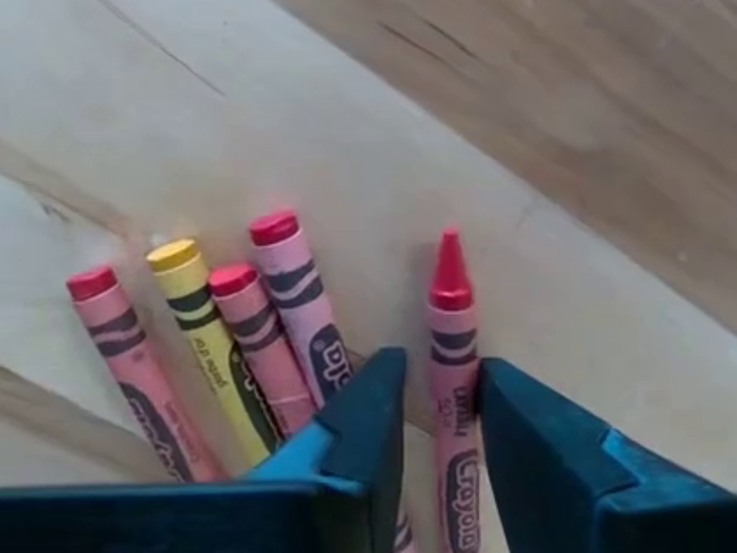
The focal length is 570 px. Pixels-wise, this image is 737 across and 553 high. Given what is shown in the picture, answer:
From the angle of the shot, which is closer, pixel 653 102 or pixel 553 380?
pixel 653 102

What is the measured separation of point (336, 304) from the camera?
10.6 centimetres

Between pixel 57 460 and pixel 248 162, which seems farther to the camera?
pixel 57 460

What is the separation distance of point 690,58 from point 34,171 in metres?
0.109

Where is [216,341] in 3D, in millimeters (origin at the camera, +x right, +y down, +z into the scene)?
(-28, 12, 106)

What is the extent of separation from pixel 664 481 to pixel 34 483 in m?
0.127

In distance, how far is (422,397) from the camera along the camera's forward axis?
11.2cm

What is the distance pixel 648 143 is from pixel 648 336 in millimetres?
36

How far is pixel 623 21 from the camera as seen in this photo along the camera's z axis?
84 millimetres

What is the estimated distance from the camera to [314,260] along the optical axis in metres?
0.102

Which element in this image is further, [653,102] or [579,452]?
[653,102]

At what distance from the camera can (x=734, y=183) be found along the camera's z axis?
9.2cm

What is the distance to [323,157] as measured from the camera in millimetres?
95

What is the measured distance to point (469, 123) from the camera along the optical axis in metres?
0.091

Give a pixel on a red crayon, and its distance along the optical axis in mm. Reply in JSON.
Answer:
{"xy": [450, 316], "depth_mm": 99}

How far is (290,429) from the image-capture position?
0.372ft

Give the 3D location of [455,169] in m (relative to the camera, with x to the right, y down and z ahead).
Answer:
(0.015, -0.018, 0.094)

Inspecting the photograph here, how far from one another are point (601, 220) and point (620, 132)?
0.015 m
